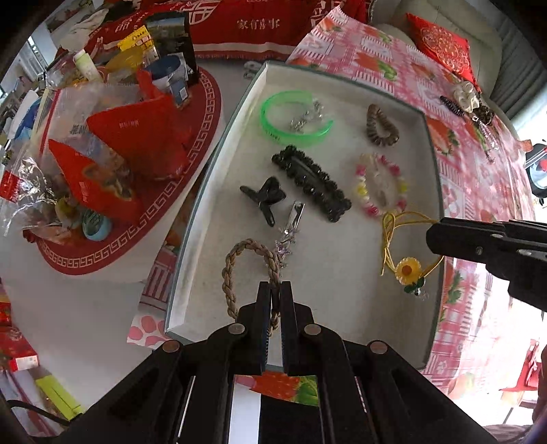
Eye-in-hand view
Depth-wise, of the low round stand at (162, 204) and the sunflower at (406, 269), the nearer is the sunflower.
Of the black clip at (311, 180) and the grey tray at (204, 191), the more remote from the camera is the black clip.
The overall length of the black clip at (311, 180) works out to 3.1 in.
